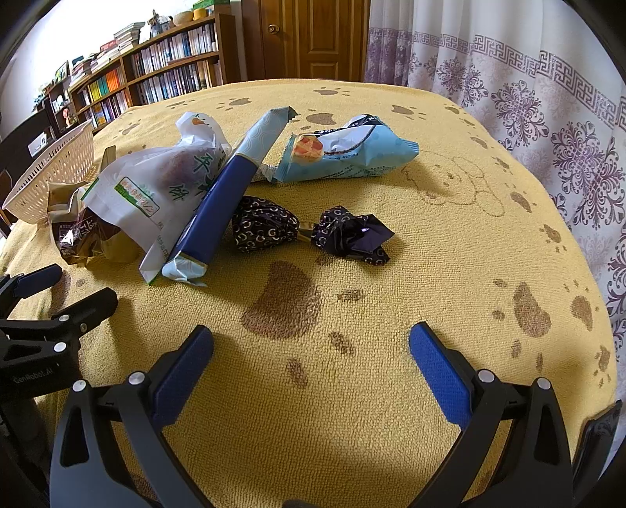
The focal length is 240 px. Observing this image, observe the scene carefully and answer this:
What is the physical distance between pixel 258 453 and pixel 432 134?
0.35 m

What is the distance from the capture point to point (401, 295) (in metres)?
0.12

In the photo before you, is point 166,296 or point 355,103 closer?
point 166,296

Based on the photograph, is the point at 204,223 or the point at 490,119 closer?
the point at 204,223

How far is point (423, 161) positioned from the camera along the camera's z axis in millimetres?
207

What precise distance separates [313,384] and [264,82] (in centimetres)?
52.0

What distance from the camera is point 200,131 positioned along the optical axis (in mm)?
123

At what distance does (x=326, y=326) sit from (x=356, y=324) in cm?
1.5

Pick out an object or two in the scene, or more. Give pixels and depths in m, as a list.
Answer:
- cloth (391, 391): 0.095 m

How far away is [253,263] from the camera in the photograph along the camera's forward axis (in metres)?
0.14

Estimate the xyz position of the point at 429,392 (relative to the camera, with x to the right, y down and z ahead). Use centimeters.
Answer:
(5.7, 6.5, 9.2)

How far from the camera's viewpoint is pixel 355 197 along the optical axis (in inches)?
6.74

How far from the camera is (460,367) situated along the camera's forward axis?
7.0 centimetres

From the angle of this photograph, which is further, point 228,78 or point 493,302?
point 228,78

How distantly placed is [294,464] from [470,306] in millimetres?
126

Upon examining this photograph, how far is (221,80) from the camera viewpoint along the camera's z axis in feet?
3.66

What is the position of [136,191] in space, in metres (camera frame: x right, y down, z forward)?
(-0.097, -0.037, 0.104)

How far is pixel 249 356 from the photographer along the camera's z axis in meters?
0.11
